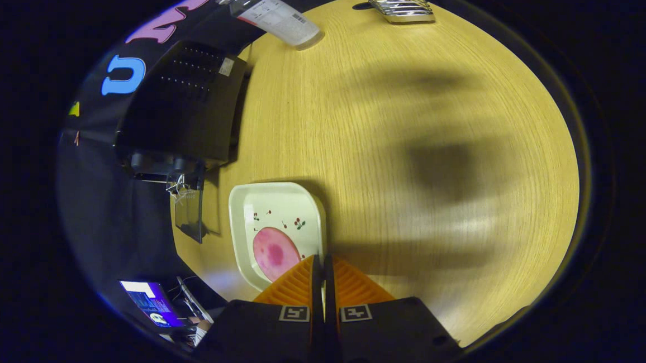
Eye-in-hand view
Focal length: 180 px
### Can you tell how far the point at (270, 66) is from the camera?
About 0.230 m.

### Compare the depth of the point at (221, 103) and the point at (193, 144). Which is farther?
The point at (221, 103).

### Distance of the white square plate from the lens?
About 0.221 m.

